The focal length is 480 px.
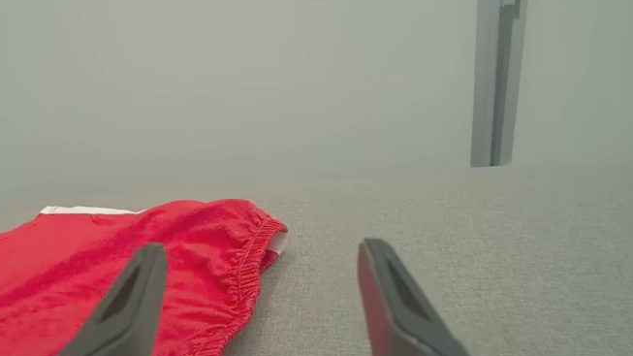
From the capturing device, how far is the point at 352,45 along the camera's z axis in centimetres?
77.8

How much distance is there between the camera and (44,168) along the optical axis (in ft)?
2.933

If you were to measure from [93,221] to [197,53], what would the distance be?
1.420 ft

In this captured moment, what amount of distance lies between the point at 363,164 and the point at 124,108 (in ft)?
1.441

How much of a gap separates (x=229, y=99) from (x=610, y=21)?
1.911ft

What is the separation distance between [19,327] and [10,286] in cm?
5.1

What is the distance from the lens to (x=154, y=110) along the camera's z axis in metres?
0.834

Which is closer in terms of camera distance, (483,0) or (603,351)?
(603,351)

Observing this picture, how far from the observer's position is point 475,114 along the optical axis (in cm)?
81.4

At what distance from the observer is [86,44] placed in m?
0.794

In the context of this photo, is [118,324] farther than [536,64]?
No

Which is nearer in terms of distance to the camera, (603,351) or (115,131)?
(603,351)

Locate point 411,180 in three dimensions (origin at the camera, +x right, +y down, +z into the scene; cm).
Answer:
(9.4, 0.4, 49.9)

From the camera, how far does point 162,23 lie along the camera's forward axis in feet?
2.548

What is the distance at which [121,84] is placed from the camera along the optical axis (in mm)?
819

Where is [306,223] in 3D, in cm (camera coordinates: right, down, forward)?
(-0.9, 4.0, 41.7)

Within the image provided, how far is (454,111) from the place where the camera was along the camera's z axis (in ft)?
2.666

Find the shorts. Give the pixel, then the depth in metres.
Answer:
(22,312), 0.310 metres
